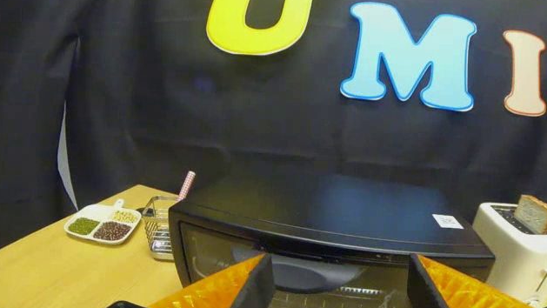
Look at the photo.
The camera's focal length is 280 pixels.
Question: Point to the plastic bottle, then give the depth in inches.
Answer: I can't find the plastic bottle in this picture.

Question: the depth at the point at (315, 264) (inches)? Roughly is fine.
Answer: Roughly 9 inches

Question: How far back from the lens is the white pop-up toaster (inches)? Roughly is fine.
Answer: Roughly 9 inches

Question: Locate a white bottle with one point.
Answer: This photo doesn't show any white bottle.

Question: At which pixel can you see the small white sticker, and how far away, in inches?
Answer: (448, 221), 10 inches

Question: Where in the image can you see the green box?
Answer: No green box in view, so I can't say.

